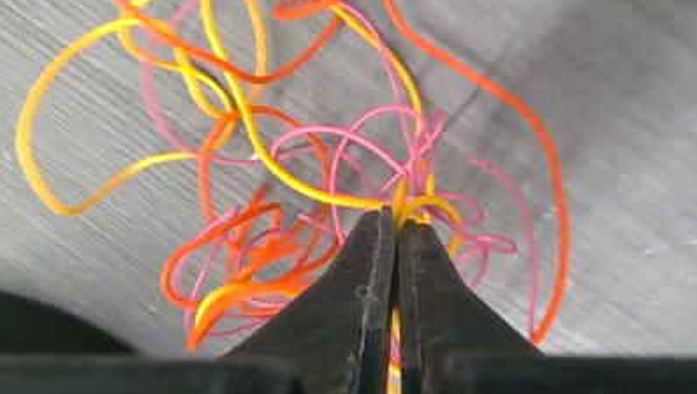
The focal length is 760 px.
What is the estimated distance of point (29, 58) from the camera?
24.4cm

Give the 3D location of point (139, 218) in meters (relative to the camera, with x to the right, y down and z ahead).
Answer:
(-0.067, 0.007, 0.255)

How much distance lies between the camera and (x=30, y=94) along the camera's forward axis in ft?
0.816

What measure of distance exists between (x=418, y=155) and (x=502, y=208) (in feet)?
0.092

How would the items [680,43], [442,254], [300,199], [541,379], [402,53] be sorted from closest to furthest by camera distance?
[541,379] → [442,254] → [680,43] → [402,53] → [300,199]

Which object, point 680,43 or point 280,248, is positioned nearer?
point 680,43

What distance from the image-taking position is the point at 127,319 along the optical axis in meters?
0.274

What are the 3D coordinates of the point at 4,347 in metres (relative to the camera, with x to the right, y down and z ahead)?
(-0.113, 0.049, 0.264)

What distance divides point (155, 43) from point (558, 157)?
12.1 cm

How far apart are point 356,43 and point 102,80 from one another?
84 millimetres

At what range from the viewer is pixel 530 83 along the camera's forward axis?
0.194m

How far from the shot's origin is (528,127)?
7.86 inches

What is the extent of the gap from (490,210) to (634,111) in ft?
0.158

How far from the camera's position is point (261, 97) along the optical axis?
22.2 cm

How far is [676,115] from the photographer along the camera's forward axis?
0.185 metres

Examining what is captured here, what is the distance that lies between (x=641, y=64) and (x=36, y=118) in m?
0.187

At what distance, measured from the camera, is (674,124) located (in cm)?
18.6

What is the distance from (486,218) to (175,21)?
0.106 m

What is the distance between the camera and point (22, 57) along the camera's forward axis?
244 millimetres

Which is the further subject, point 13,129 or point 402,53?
point 13,129

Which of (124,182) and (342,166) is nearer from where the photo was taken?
(342,166)

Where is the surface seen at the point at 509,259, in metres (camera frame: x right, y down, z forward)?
(0.046, 0.018, 0.217)

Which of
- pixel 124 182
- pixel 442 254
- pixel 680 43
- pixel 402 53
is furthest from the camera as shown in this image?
pixel 124 182
